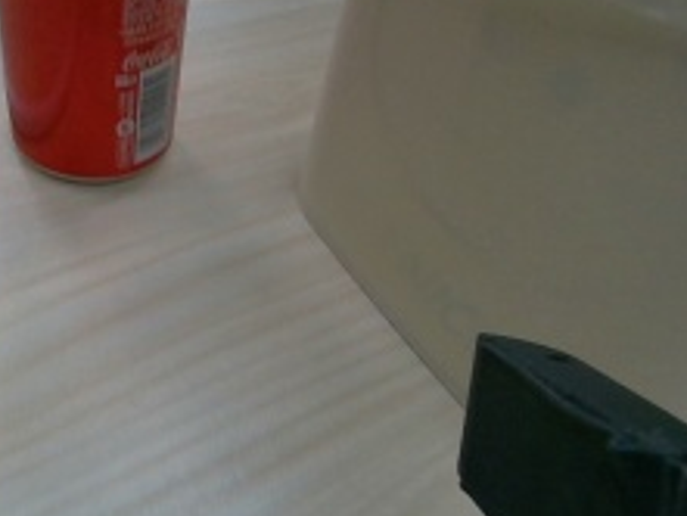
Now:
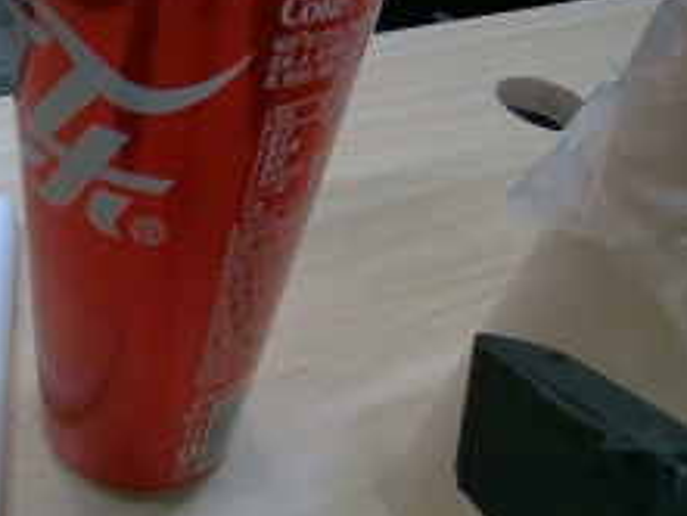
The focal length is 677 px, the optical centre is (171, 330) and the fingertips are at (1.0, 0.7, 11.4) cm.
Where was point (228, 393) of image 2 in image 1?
[154, 60]
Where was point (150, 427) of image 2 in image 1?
[94, 116]
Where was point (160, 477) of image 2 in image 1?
[105, 163]
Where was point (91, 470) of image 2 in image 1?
[51, 167]
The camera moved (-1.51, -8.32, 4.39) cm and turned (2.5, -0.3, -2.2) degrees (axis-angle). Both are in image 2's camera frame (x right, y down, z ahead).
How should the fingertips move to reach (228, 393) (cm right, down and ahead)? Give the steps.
In image 1: (154, 60)
Lens distortion: small
Corrected for the turn = (154, 60) rotated by (-2.5, 0.3, 2.2) degrees = (167, 93)
Disparity in y = 93 - 393 = -300 px
Pixels from centre = 93 - 330 = -237 px
Depth = (focal length * move down - pixels from centre * move ahead) / disparity = (677 * (-8.32) - (-237) * 4.39) / (-300) = (-5632.64 - (-1040.43)) / (-300) = -4592.21 / (-300) = 15.3 cm
Right of the camera = (x - centre x) * depth / focal length = (228 - 171) * 15.3 / 677 = 1.3 cm
Down from the camera = (y - centre y) * depth / focal length = (393 - 330) * 15.3 / 677 = 1.4 cm
Offset = (right, down, depth) - fingertips = (1.3, 1.4, 15.3) - (1.0, 0.7, 11.4) = (0.3, 0.7, 3.9) cm
Between the fingers? no
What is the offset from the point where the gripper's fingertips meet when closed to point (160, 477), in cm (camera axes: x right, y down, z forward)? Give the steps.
In image 1: (105, 163)
Lens distortion: small
Corrected for the turn = (105, 163) rotated by (-2.5, 0.3, 2.2) degrees = (115, 192)
Disparity in y = 192 - 477 = -285 px
Pixels from centre = 192 - 330 = -138 px
Depth = (focal length * move down - pixels from centre * move ahead) / disparity = (677 * (-8.32) - (-138) * 4.39) / (-285) = (-5632.64 - (-605.82)) / (-285) = -5026.82 / (-285) = 17.6 cm
Right of the camera = (x - centre x) * depth / focal length = (160 - 171) * 17.6 / 677 = -0.3 cm
Down from the camera = (y - centre y) * depth / focal length = (477 - 330) * 17.6 / 677 = 3.8 cm
Offset = (right, down, depth) - fingertips = (-0.3, 3.8, 17.6) - (1.0, 0.7, 11.4) = (-1.3, 3.1, 6.2) cm
Between the fingers? no
